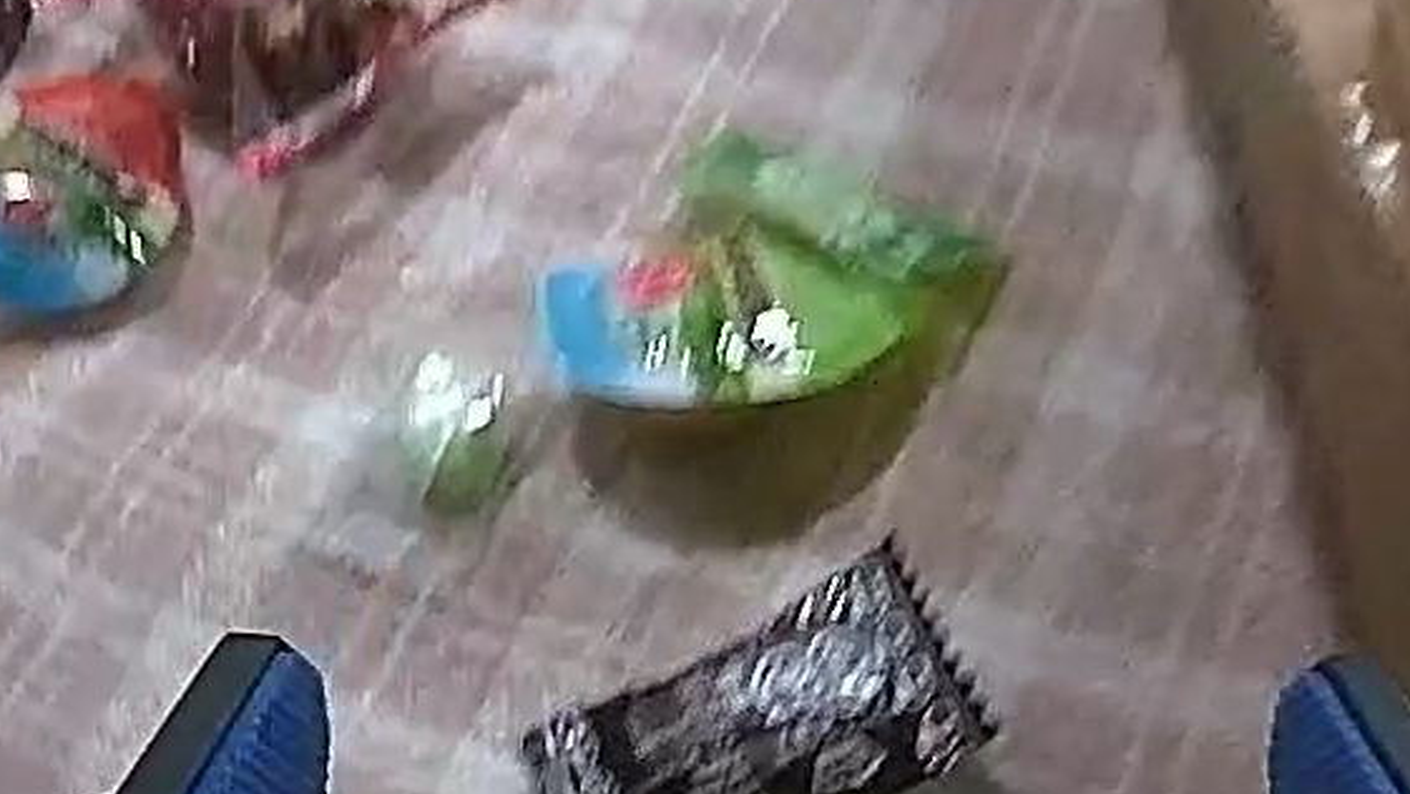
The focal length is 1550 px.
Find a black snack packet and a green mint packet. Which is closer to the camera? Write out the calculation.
Black snack packet: at (840, 699), depth ≈ 16.9 cm
Green mint packet: at (742, 179), depth ≈ 22.0 cm
Comparison: 16.9 < 22.0
Closer to the camera: black snack packet
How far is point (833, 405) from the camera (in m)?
0.207
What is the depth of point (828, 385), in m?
0.189
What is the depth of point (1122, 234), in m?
0.219
